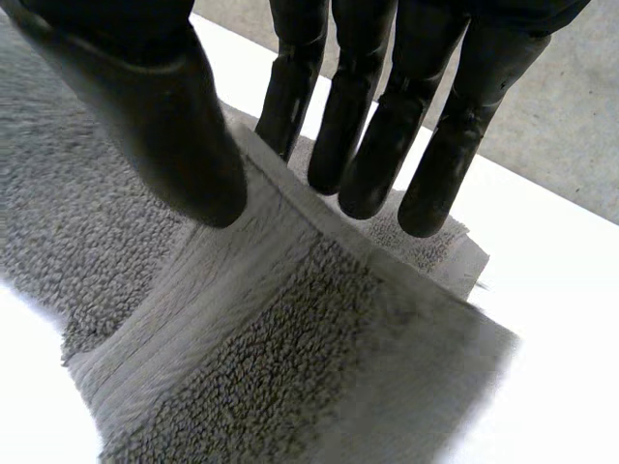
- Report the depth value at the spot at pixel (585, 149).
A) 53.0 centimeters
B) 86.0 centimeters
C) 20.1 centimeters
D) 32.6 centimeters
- A
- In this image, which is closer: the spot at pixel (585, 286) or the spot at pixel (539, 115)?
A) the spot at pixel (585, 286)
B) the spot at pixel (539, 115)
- A
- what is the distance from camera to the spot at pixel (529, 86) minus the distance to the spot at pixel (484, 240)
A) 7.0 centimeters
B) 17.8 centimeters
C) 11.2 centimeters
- C
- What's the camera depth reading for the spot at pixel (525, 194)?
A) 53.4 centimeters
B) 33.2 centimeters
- A
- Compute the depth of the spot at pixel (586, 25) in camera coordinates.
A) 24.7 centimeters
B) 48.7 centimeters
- B
